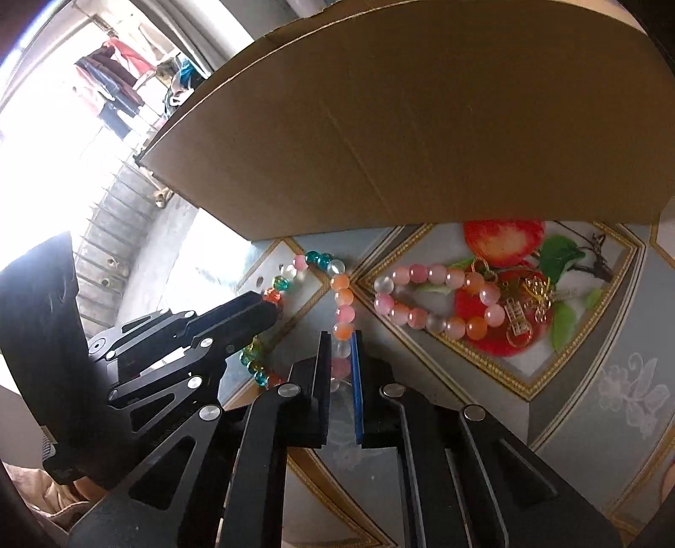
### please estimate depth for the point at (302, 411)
It's 6.7 centimetres away.

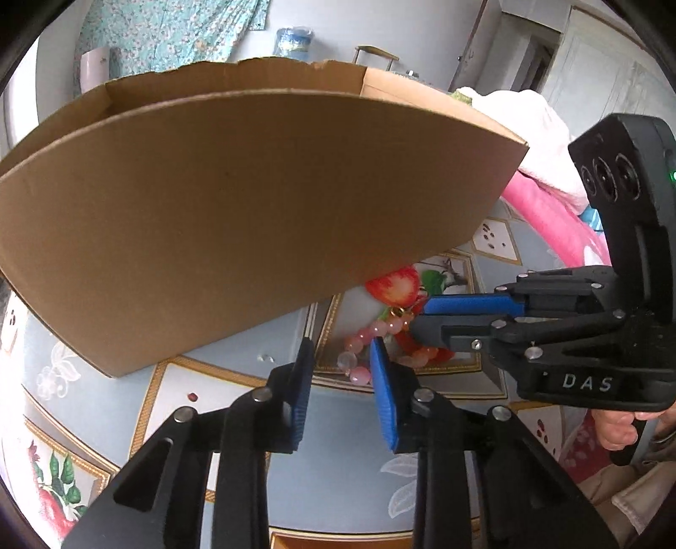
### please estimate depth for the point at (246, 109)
It's 4.6 centimetres away.

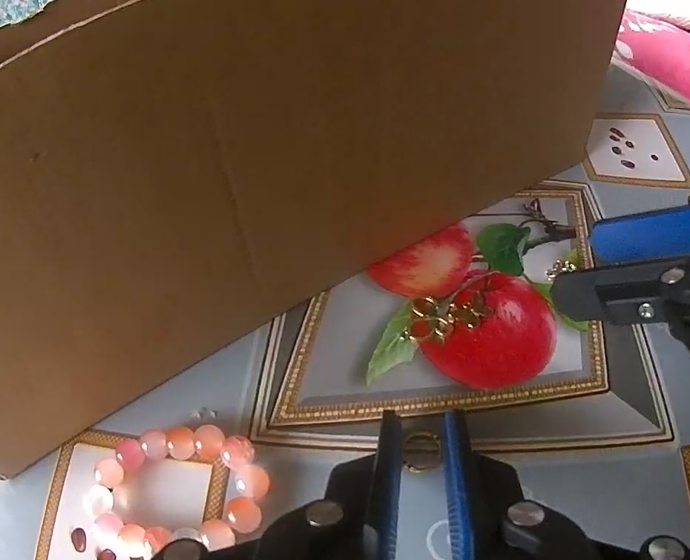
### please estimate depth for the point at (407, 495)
It's 11.3 centimetres away.

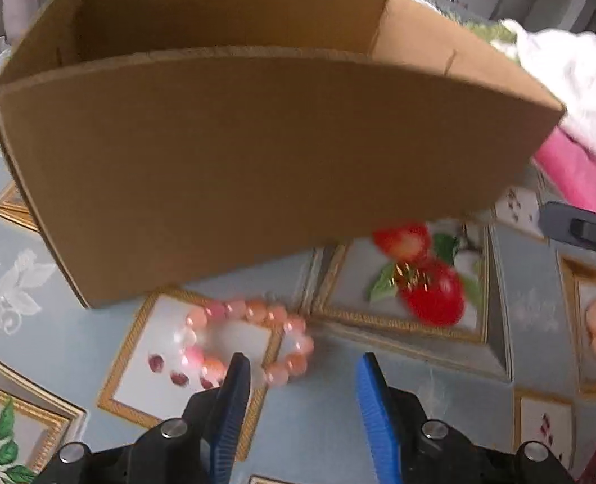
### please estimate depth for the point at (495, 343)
It's 17.8 centimetres away.

